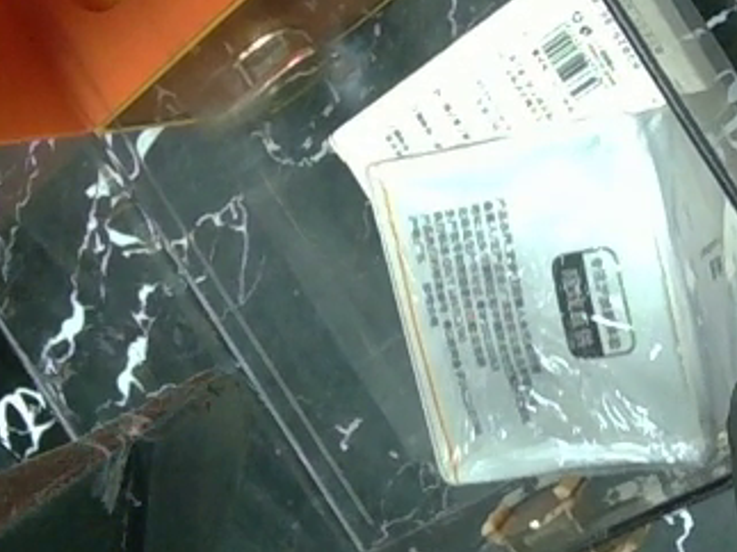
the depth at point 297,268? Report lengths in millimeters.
About 367 mm from the camera.
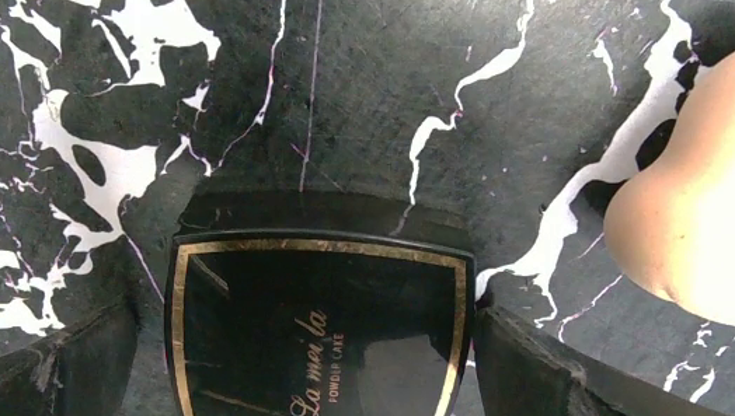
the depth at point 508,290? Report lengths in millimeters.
About 149 mm from the camera.
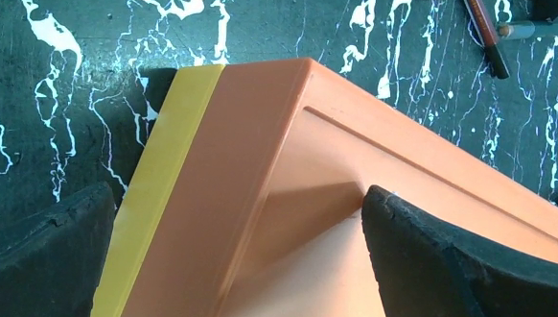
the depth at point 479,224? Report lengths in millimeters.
About 186 mm from the camera.
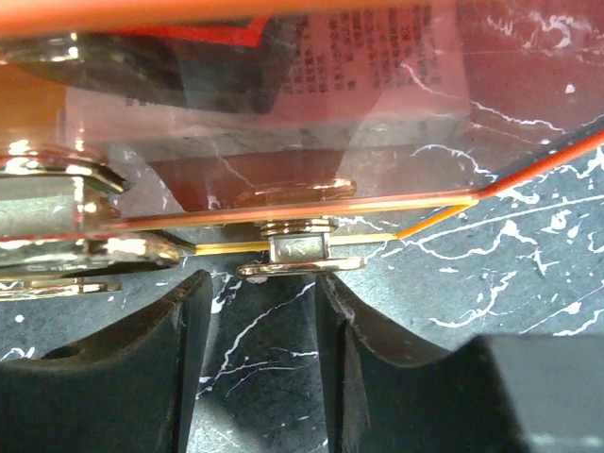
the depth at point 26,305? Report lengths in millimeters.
About 164 mm from the camera.
